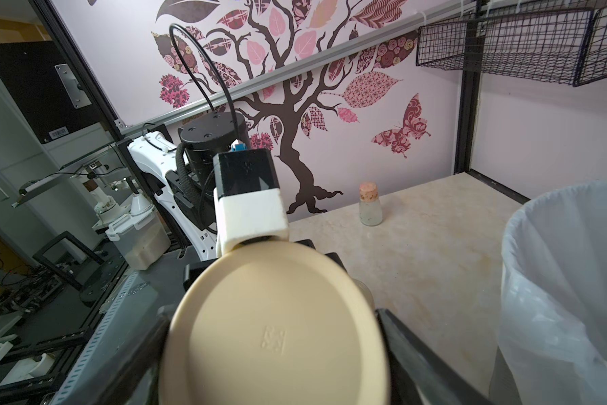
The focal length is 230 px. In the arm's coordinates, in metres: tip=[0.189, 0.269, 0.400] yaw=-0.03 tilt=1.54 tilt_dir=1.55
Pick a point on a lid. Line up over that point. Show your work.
Lid: pixel (274, 337)
Where the gripper would land: (275, 325)
Gap right in the image: about 0.001 m
Gap up in the image: about -0.009 m
Image right, in the arm's axes = (cos(yaw), sin(yaw)) = (cos(-0.03), sin(-0.03)) = (1.000, -0.030)
Image up, in the arm's axes = (-sin(yaw), cos(yaw)) = (0.030, 1.000)
Move = gap right * image right + gap up * image up = 0.001 * (1.000, -0.030) + (-0.009) * (0.030, 1.000) = (0.001, -0.009) m
Goal = tip + move = (0.189, 0.269) + (0.001, -0.009) = (0.190, 0.260) m
Length of the move = sqrt(0.001^2 + (-0.009)^2) = 0.009 m
Lined up to begin with (within 0.02 m)? 0.009 < 0.02, so yes
